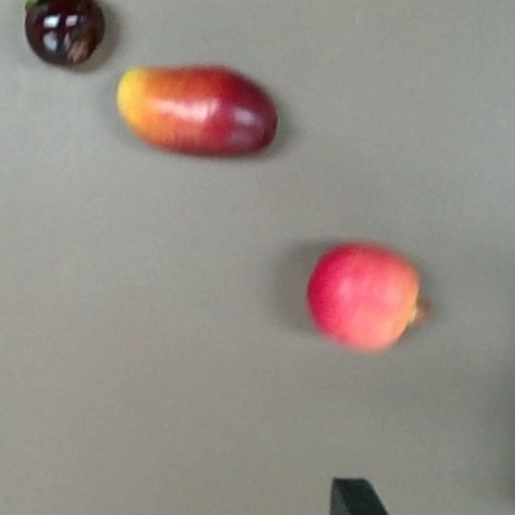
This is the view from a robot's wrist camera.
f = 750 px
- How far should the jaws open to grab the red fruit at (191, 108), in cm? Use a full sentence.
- The true width of the red fruit at (191, 108) is 6.3 cm.
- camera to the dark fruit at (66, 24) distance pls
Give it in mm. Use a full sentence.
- The dark fruit at (66, 24) has a depth from the camera of 552 mm.
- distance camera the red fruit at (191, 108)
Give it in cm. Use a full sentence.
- From the lens, the red fruit at (191, 108) is about 53.5 cm away.
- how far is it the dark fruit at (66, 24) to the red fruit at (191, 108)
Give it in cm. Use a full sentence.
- The 3D distance between the dark fruit at (66, 24) and the red fruit at (191, 108) comes to 11.4 cm.
